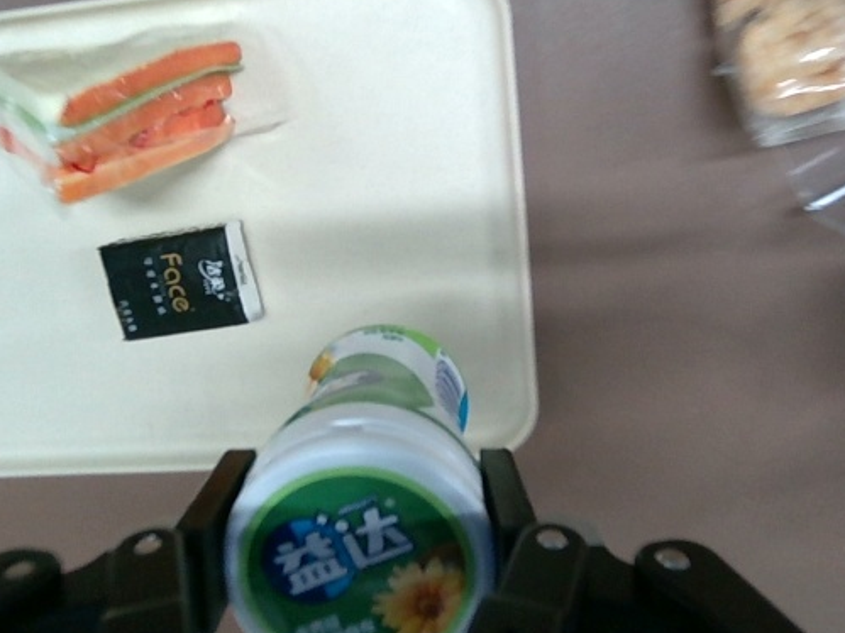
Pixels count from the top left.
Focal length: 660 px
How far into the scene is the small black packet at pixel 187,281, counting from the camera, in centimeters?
33.9 cm

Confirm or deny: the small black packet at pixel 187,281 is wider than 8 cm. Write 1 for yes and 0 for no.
0

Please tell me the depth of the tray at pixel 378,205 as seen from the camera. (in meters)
0.348 m

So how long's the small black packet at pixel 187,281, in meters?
0.074 m

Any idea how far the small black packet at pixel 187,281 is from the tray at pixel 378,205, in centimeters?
10.7 cm

